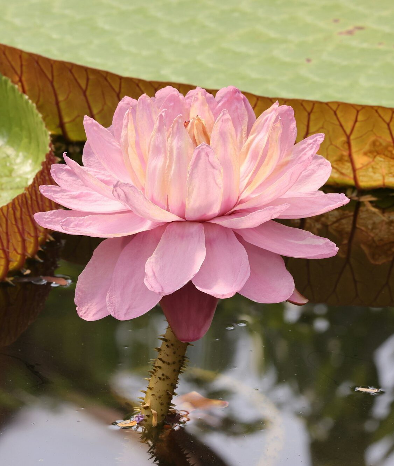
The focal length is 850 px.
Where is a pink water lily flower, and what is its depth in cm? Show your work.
Pixel: (190, 205)
Edge pixels: (39, 223), (330, 170)
Apparent size = √((330 - 39)² + (223 - 170)²) = 296 px
True size ≈ 24.4 cm
Distance from the camera = focal length × true size / apparent size = 850 × 24.4 / 296 = 70.1 cm
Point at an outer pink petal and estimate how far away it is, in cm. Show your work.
Pixel: (227, 158)
Edge pixels: (222, 110), (231, 208)
Apparent size = √((231 - 222)² + (208 - 110)²) = 98 px
True size ≈ 7.9 cm
Distance from the camera = focal length × true size / apparent size = 850 × 7.9 / 98 = 68.5 cm
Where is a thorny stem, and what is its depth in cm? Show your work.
Pixel: (163, 379)
Edge pixels: (149, 427), (170, 327)
Apparent size = √((170 - 149)² + (427 - 327)²) = 102 px
True size ≈ 8.6 cm
Distance from the camera = focal length × true size / apparent size = 850 × 8.6 / 102 = 71.7 cm
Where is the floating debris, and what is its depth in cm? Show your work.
Pixel: (369, 390)
Edge pixels: (353, 388), (384, 392)
Apparent size = √((384 - 353)² + (392 - 388)²) = 31 px
True size ≈ 2.9 cm
Distance from the camera = focal length × true size / apparent size = 850 × 2.9 / 31 = 79.5 cm
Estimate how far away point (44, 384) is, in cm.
77.7
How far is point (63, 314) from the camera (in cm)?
88.7
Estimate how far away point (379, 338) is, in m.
0.866
